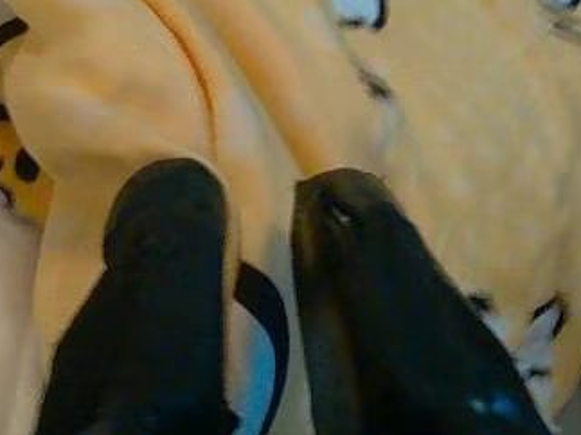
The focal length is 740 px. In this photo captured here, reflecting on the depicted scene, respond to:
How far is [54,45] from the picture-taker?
0.469 ft

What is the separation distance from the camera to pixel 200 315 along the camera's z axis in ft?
0.235

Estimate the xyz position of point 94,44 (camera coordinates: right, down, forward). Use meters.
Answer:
(-0.038, -0.034, 0.136)

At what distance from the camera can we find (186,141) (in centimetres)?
12.4

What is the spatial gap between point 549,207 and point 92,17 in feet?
0.985

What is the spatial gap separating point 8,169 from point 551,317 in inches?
11.61

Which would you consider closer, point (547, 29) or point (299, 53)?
point (299, 53)

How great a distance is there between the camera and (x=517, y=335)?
35.8cm

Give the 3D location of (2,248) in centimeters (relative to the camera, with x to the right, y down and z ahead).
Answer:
(-8.8, 1.0, 21.7)

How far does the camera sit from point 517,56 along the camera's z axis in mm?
437

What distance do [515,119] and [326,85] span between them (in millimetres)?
251

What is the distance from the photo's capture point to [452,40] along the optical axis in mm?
413

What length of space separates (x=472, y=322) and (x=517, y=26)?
1.376 feet

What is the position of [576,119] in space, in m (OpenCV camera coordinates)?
(0.165, -0.058, 0.445)

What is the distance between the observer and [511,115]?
1.315 ft

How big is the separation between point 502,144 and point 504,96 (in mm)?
40

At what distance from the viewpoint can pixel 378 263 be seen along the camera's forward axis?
0.080 m

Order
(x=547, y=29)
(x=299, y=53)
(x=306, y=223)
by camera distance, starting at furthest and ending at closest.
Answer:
(x=547, y=29), (x=299, y=53), (x=306, y=223)

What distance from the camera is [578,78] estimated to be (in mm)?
470

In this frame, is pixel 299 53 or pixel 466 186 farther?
pixel 466 186

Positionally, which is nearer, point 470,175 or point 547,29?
point 470,175

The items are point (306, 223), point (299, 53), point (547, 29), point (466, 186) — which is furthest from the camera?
point (547, 29)
